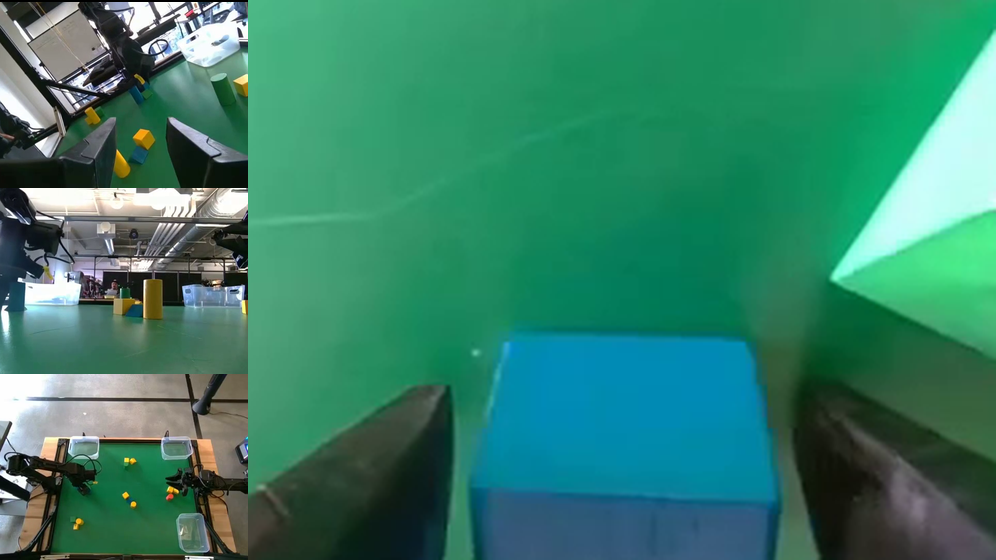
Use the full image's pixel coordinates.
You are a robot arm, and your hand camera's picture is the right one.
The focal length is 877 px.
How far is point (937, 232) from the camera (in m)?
0.076
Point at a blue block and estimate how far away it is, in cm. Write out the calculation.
Pixel: (626, 515)
Edge pixels: (472, 518), (774, 533)
Span in the image = sqrt((774 - 472)^2 + (533 - 518)^2) = 302 px
Physical span ≈ 2.8 cm
Depth = focal length * physical span / span in the image = 877 * 2.8 / 302 = 8.1 cm
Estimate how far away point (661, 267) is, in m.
0.098
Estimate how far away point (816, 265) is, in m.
0.096
